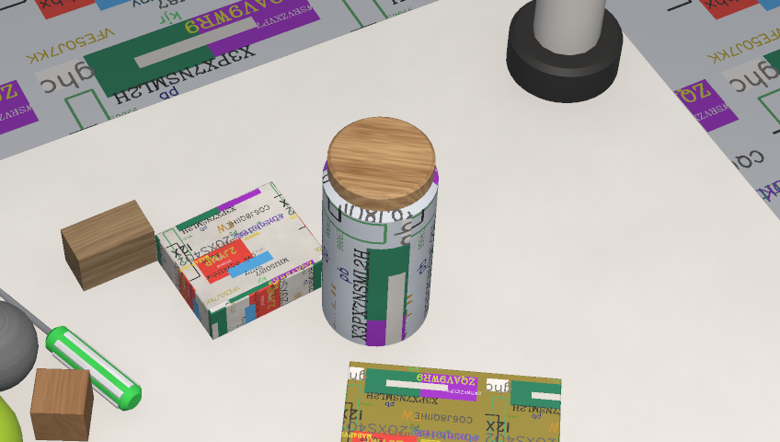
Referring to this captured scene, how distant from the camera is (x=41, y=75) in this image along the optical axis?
240.8 cm

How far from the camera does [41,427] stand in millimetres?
1157

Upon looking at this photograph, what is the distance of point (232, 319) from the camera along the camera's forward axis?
1214 mm

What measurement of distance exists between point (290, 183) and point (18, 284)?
7.63 inches

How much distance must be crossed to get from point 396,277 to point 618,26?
1.000 feet

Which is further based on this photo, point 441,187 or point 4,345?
point 441,187

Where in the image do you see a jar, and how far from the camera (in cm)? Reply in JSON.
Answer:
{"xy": [378, 230], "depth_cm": 112.0}

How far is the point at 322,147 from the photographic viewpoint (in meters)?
1.322

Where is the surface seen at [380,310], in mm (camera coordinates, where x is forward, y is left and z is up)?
(1183, 6, -55)

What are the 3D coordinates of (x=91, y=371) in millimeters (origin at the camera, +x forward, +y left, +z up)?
(1180, 183, -92)

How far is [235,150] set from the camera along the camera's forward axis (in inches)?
51.87

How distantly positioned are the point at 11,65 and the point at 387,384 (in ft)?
4.641

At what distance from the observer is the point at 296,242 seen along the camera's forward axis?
1.233 metres

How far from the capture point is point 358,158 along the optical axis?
111.8 cm

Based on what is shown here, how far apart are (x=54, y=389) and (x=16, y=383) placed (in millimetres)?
31

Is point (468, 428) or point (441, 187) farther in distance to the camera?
point (441, 187)

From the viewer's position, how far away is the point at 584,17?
1.308m

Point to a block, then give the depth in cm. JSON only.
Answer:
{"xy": [108, 245], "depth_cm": 122.3}

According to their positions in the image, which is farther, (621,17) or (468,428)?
(621,17)
